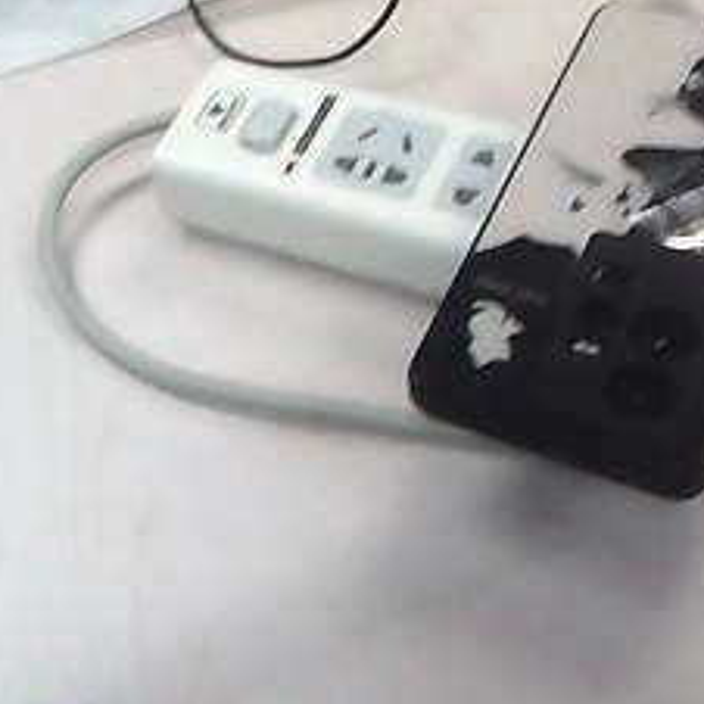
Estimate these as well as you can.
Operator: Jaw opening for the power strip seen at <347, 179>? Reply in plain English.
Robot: The power strip seen at <347, 179> is approximately 6.1cm in width.
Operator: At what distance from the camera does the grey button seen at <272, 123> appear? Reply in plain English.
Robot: From the lens, the grey button seen at <272, 123> is about 47.4cm away.
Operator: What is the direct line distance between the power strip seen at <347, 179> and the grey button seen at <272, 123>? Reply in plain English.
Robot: The distance of the power strip seen at <347, 179> from the grey button seen at <272, 123> is about 3.7cm.
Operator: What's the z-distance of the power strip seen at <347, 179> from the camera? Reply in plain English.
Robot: The depth of the power strip seen at <347, 179> is 45.2cm.
